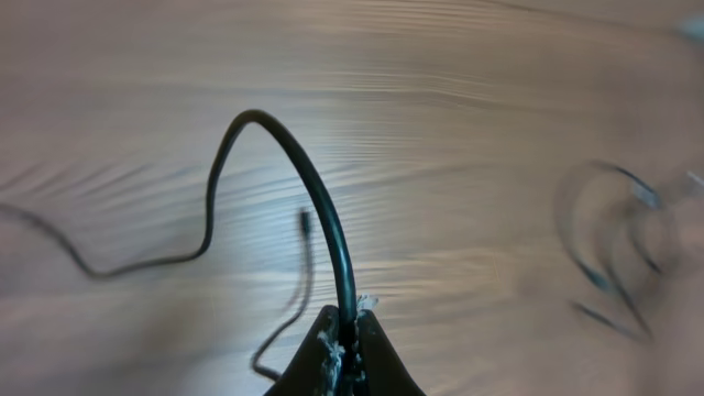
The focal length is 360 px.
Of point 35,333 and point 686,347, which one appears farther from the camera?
point 686,347

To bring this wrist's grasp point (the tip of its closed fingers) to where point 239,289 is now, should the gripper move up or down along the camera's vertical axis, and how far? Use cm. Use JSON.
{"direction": "down", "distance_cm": 6.5}

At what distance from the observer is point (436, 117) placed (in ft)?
1.638

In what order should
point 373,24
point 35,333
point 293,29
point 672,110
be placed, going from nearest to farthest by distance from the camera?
point 35,333 → point 293,29 → point 373,24 → point 672,110

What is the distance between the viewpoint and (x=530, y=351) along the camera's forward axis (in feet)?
1.637

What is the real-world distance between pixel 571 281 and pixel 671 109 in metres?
0.435

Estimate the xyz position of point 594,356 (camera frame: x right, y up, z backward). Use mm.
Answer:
(366, -240, -536)

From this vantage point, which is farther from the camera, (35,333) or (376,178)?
(376,178)

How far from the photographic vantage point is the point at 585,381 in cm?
52.4

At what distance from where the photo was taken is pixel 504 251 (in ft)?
1.660

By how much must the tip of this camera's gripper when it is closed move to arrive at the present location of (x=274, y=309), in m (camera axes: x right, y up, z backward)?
(-0.086, -0.089, -0.298)

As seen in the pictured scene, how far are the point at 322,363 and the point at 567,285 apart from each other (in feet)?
1.916

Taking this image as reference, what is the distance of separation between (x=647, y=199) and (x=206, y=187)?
28.32 inches

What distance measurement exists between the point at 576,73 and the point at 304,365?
2.350 ft

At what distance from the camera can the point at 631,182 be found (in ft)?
2.023

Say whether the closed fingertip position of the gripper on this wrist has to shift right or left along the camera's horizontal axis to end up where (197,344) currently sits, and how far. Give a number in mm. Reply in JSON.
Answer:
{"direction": "left", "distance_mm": 159}

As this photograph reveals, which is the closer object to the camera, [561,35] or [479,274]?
[479,274]

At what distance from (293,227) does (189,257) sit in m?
0.113

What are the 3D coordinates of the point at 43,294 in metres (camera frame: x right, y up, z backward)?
(-0.287, -0.089, -0.328)

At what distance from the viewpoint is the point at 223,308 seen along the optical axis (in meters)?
0.377

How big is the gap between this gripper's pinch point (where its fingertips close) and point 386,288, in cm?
35.6

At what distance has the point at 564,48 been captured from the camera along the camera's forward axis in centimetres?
60.7

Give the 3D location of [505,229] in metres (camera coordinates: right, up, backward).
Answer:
(0.219, -0.044, -0.512)

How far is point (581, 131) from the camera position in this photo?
592 mm

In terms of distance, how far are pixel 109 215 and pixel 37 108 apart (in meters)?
0.124

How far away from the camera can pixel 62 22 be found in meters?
0.363

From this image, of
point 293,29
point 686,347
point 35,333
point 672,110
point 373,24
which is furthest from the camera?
point 672,110
